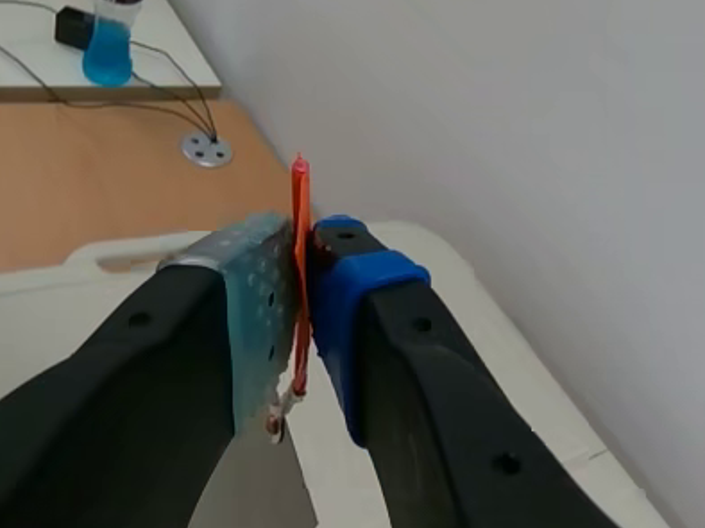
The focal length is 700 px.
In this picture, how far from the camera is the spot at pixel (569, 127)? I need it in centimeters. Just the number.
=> 64
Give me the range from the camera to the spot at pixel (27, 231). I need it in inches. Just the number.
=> 31
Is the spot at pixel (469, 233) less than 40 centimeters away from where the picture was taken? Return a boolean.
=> False
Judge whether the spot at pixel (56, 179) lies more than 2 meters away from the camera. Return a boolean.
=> False
